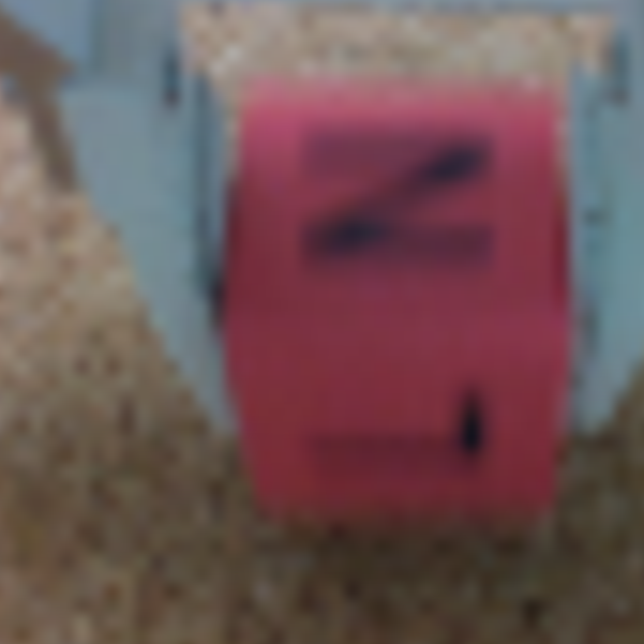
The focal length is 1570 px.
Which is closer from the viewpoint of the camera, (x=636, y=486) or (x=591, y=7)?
(x=636, y=486)

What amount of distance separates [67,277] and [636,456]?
0.078m

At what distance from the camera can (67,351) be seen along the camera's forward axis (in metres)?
0.204

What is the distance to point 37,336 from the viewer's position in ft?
0.677

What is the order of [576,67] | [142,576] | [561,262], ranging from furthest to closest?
1. [576,67]
2. [142,576]
3. [561,262]

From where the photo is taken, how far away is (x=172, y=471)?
193mm

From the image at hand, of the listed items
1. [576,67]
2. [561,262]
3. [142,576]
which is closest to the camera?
[561,262]

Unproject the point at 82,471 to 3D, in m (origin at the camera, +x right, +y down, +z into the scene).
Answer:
(-0.029, 0.018, 0.193)

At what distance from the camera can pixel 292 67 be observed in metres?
0.238

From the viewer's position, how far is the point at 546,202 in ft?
0.524

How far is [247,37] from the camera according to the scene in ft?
0.795

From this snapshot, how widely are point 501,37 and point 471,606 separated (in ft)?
0.327

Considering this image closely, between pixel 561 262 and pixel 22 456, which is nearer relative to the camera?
pixel 561 262

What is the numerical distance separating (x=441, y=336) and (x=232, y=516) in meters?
0.047

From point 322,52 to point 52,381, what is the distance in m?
0.070

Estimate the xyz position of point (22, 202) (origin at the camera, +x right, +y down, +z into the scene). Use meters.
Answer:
(-0.041, -0.016, 0.222)

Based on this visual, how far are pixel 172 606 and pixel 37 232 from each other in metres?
0.061

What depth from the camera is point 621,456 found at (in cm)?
19.1

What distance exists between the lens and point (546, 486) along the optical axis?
0.172 meters

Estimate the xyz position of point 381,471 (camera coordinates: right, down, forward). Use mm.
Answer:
(7, 16, 171)

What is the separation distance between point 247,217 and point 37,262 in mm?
54

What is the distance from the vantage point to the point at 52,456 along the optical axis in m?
0.195

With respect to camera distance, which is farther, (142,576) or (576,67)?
(576,67)
